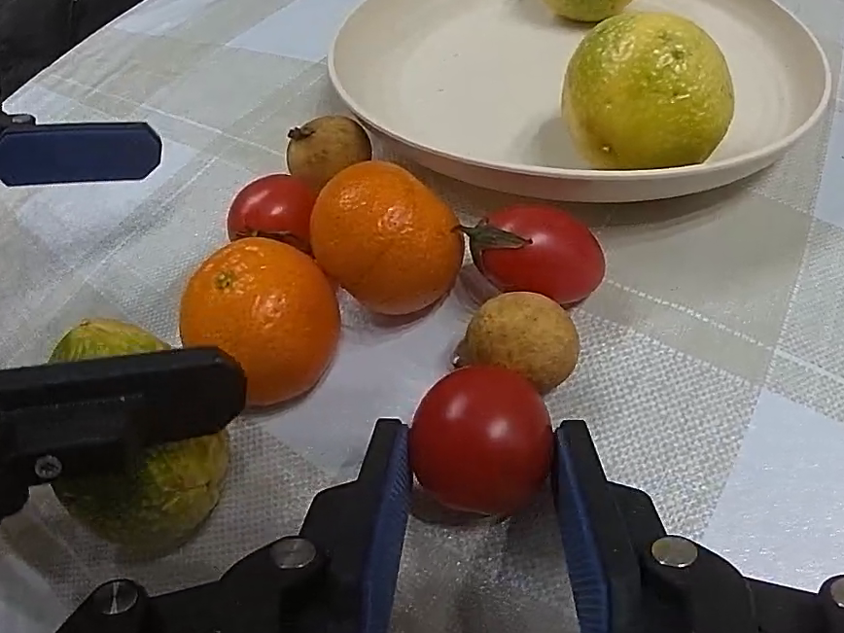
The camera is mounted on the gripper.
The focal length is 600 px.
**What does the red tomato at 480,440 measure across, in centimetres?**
about 2.8 centimetres

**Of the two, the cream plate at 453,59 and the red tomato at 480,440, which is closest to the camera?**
the red tomato

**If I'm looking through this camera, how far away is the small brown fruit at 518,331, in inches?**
about 5.2 inches

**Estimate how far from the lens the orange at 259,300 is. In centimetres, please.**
about 12.8 centimetres

